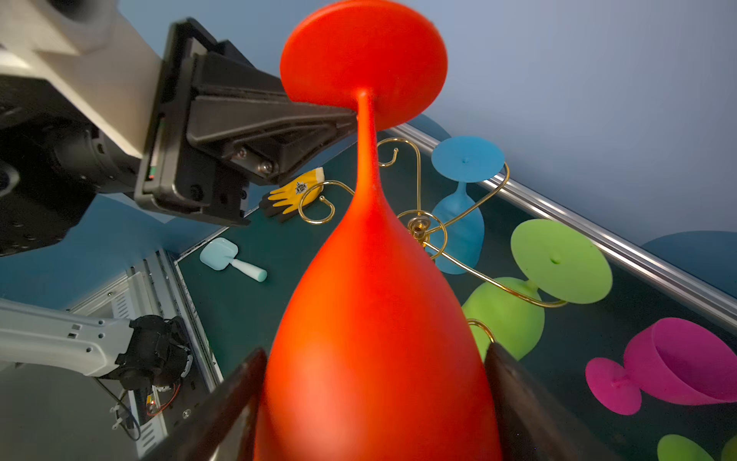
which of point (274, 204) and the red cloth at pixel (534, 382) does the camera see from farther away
I don't see the red cloth anywhere in the frame.
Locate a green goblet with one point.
(558, 259)
